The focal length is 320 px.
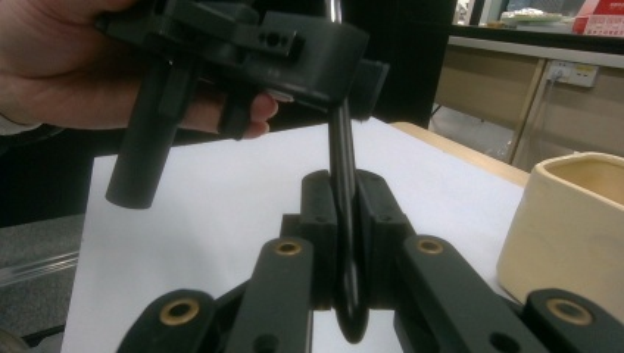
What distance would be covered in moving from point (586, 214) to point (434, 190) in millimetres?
217

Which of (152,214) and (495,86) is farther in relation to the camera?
(495,86)

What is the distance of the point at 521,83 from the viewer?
56.15 inches

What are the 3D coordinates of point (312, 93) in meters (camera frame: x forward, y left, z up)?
(0.108, 0.000, 0.028)

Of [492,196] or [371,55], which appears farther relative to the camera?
[371,55]

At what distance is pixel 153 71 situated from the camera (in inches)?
6.77

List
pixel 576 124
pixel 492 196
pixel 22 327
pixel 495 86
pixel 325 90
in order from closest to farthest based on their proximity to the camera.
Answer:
pixel 325 90
pixel 492 196
pixel 22 327
pixel 576 124
pixel 495 86

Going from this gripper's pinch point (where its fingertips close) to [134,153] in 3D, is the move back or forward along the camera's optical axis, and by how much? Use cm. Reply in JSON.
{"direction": "forward", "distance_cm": 8.0}

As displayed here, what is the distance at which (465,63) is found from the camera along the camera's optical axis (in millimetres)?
1628

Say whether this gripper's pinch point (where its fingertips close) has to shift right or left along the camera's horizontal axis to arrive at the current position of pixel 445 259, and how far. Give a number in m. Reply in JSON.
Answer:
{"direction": "right", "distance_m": 0.018}

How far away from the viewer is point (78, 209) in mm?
1261

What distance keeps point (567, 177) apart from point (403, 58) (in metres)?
1.18

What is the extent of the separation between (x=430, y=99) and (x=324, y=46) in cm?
132.8

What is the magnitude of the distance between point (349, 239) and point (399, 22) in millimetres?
1405

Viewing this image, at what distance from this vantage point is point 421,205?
37.8cm

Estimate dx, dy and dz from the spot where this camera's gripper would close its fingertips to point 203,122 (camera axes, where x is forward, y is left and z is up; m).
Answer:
(0.076, 0.072, 0.038)

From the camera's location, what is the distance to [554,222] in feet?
0.69

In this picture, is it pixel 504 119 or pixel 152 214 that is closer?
pixel 152 214

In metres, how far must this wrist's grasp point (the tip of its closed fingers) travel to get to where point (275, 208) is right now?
0.26

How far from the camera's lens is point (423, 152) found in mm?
511

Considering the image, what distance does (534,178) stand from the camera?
219mm

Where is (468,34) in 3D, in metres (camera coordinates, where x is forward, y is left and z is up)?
(1.139, -0.563, 0.508)

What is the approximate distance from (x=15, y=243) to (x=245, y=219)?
1543 mm

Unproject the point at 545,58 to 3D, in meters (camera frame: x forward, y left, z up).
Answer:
(1.309, -0.964, 0.488)

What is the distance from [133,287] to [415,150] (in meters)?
0.42

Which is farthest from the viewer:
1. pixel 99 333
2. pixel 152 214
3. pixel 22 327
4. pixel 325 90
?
pixel 22 327

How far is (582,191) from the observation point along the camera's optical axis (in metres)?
0.19
